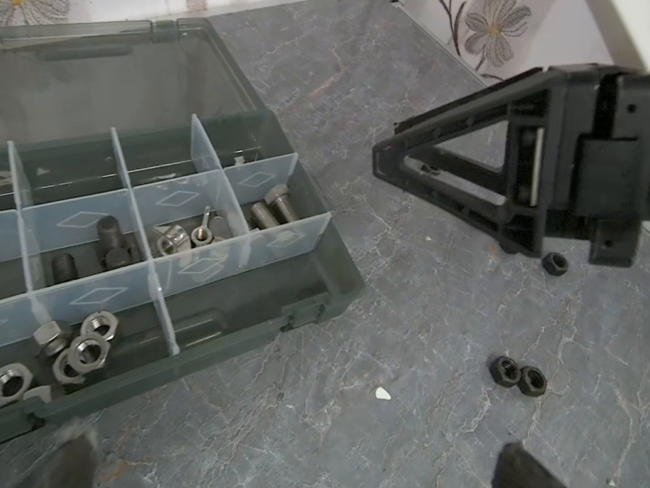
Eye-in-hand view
With the camera turning rightward, would whatever is at the centre of the current view leave the shot earlier or later than the dark grey-green plastic organizer case located at (89,84)?
Answer: Later.
If we keep only the pixel columns to the right of the black nut located at (503,369)'s center, is the silver nut located at (10,379)'s center kept?
Answer: No.
After turning the printed photo 180 degrees, which side of the silver nut located at (10,379) is the black nut located at (503,369) on, right or left?
Answer: Left.
